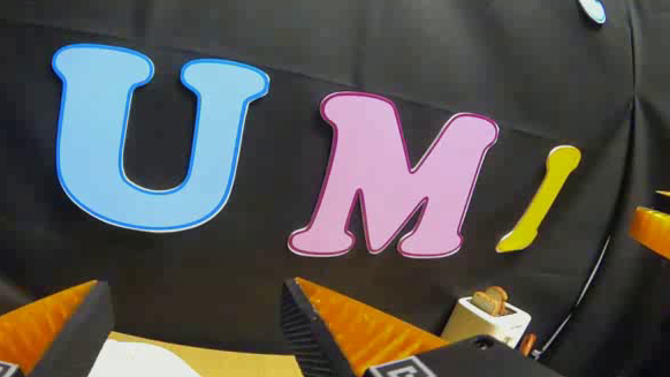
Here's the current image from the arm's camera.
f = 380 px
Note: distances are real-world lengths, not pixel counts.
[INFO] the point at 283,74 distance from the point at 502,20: 48.6 centimetres
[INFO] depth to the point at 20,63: 37.8 centimetres
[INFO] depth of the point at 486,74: 65.0 centimetres
